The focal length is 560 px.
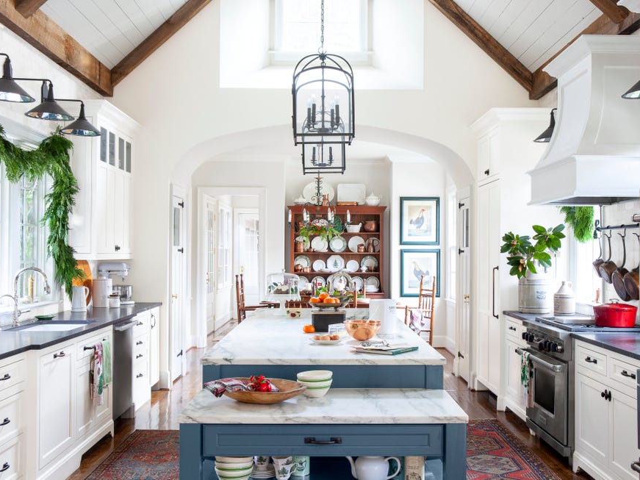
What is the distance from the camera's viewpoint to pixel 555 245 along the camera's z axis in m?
4.72

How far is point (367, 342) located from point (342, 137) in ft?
3.76

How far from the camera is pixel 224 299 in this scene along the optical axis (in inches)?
417

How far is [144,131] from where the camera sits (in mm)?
5949

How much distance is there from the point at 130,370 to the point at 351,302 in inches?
80.5

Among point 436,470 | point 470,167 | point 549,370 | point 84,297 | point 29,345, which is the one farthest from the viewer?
point 470,167

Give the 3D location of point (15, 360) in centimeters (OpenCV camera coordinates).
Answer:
(-165, 65, 307)

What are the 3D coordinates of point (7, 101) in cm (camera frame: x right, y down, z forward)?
(-212, -94, 386)

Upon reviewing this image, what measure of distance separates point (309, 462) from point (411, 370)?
66 cm

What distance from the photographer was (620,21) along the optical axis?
4.15m

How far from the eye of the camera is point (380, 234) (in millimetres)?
9250

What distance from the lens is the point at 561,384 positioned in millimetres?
3813

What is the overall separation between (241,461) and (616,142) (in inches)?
122

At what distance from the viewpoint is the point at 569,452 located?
3768 millimetres

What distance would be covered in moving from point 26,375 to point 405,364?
83.6 inches

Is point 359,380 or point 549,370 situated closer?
point 359,380

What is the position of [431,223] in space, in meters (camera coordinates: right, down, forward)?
(1.72, -0.26, 8.61)

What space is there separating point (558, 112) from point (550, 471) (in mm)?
2629

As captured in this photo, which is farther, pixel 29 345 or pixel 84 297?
pixel 84 297

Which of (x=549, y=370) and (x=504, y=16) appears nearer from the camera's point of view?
(x=549, y=370)

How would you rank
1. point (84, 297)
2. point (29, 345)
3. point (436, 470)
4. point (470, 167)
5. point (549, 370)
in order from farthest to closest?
1. point (470, 167)
2. point (84, 297)
3. point (549, 370)
4. point (29, 345)
5. point (436, 470)

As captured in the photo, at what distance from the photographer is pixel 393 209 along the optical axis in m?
8.68

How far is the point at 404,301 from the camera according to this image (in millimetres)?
8706
